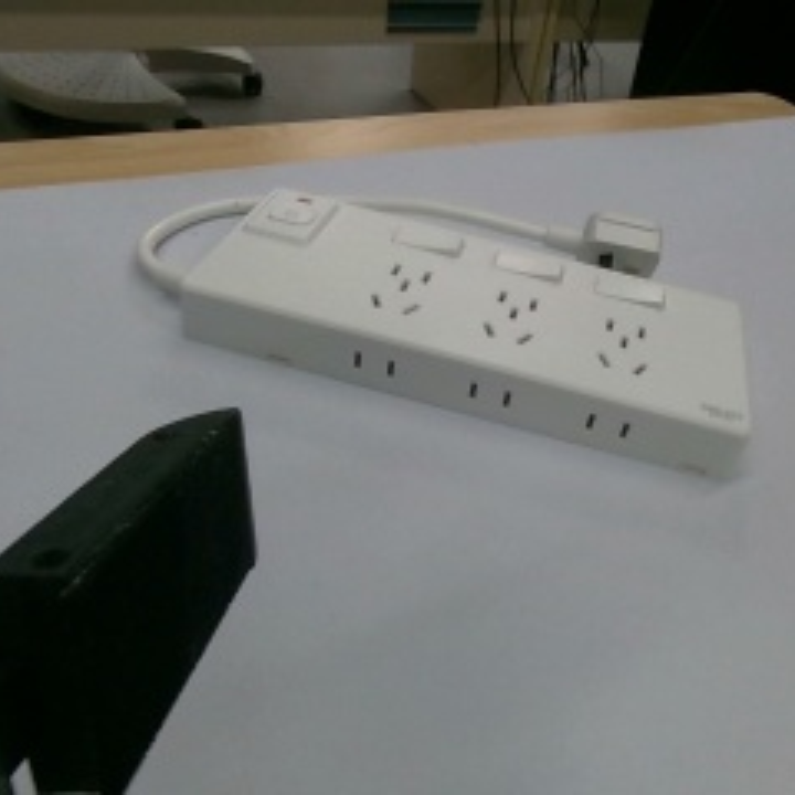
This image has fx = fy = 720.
Input: In the real world, how long is the white plastic power strip? A rough figure will do. Tell me briefly.
Output: At its longest, the white plastic power strip measures roughly 8 inches.
Input: For this image, determine the depth of the white plastic power strip. A rough figure will do. Tell me briefly.
Output: Measured from the camera, the white plastic power strip is 11 inches away.
